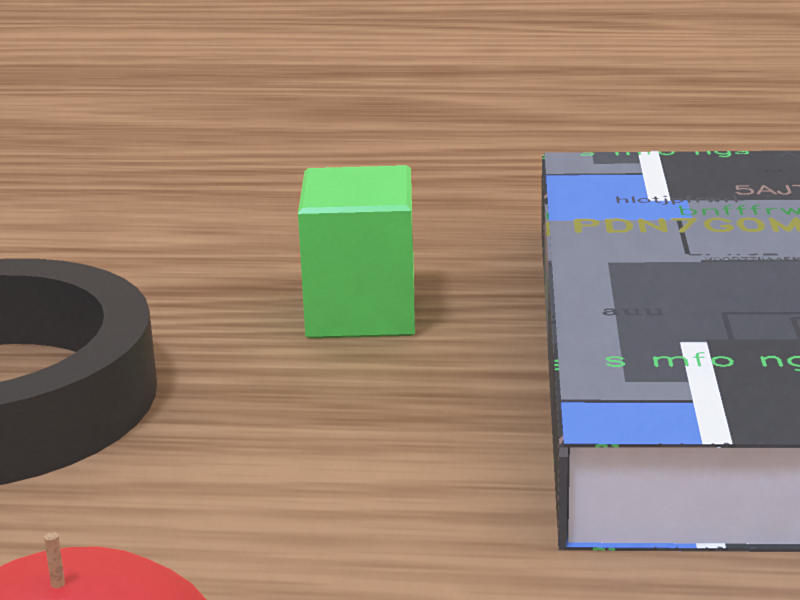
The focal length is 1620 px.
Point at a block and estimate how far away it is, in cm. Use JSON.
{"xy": [357, 252], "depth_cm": 49.8}
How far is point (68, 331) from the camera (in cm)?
50.6
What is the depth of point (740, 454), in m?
0.39
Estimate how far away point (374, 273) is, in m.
0.50
